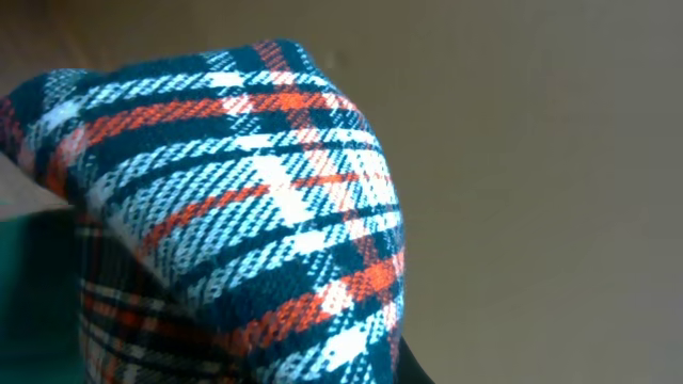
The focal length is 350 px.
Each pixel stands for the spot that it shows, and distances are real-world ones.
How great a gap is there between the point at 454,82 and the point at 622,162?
0.594ft

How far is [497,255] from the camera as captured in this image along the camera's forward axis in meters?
0.380

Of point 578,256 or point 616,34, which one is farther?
point 578,256

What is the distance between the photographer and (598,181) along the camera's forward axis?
13.50 inches

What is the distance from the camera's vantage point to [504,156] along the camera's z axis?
0.353 meters

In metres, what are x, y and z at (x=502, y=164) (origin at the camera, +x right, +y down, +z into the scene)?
(0.164, -0.029, 0.355)

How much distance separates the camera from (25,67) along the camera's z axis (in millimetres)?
312

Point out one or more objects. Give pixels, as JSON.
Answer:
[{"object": "plaid dress", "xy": [236, 213]}]

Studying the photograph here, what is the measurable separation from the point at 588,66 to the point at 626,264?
207mm

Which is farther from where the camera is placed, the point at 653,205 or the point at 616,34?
the point at 653,205

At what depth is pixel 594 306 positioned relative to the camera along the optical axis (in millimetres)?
375

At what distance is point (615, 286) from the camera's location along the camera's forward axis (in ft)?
1.199

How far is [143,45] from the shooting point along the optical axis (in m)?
0.339

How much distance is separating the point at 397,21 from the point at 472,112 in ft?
0.382

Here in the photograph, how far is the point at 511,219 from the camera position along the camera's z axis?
0.367 meters

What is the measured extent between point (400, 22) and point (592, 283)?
340mm

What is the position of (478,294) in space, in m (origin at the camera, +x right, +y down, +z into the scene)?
(0.157, 0.118, 0.397)
